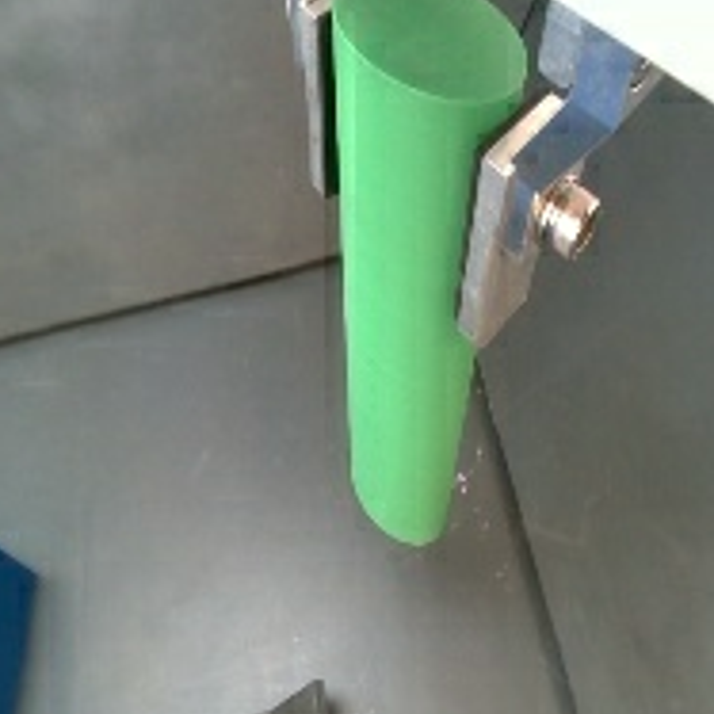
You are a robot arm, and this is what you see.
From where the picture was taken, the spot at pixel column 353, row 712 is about 0.31 m away.
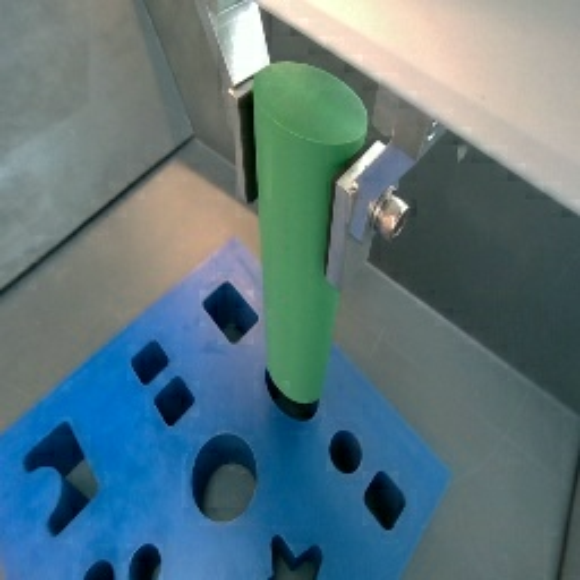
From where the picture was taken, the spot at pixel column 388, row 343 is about 0.34 m away.
